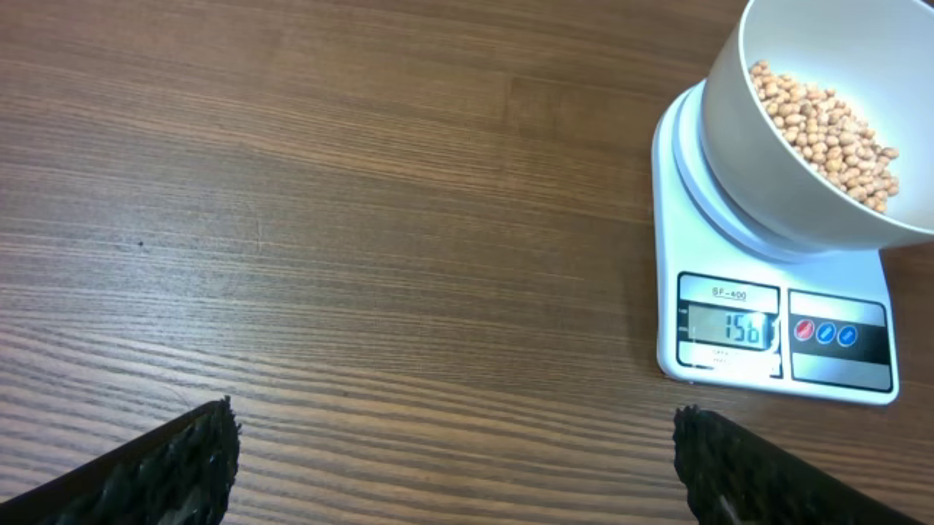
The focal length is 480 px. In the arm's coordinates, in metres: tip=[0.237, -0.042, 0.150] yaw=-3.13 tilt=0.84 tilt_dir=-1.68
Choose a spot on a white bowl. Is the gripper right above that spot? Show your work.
White bowl: at (851, 44)
Where the gripper would land: (422, 443)
Error right in the picture ≈ 0.258 m
Error up in the picture ≈ 0.237 m
Picture right, in the arm's axes = (cos(yaw), sin(yaw)) = (cos(-3.13), sin(-3.13)) = (-1.000, -0.012)
Picture up, in the arm's axes = (-sin(yaw), cos(yaw)) = (0.012, -1.000)
Move = error right * picture right + error up * picture up = 0.258 * (-1.000, -0.012) + 0.237 * (0.012, -1.000) = (-0.255, -0.240) m
Goal = tip + move = (0.237, -0.042) + (-0.255, -0.240) = (-0.018, -0.282) m
Length of the move = sqrt((-0.255)^2 + (-0.240)^2) = 0.350 m
Lined up (within 0.02 m)? 0.350 >= 0.02, so no
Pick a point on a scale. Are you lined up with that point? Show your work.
Scale: at (777, 306)
Where the gripper would land: (422, 443)
Error right in the picture ≈ 0.209 m
Error up in the picture ≈ 0.078 m
Picture right, in the arm's axes = (cos(yaw), sin(yaw)) = (cos(-3.13), sin(-3.13)) = (-1.000, -0.012)
Picture up, in the arm's axes = (-sin(yaw), cos(yaw)) = (0.012, -1.000)
Move = error right * picture right + error up * picture up = 0.209 * (-1.000, -0.012) + 0.078 * (0.012, -1.000) = (-0.208, -0.081) m
Goal = tip + move = (0.237, -0.042) + (-0.208, -0.081) = (0.029, -0.123) m
Length of the move = sqrt((-0.208)^2 + (-0.081)^2) = 0.223 m
Lined up (within 0.02 m)? 0.223 >= 0.02, so no
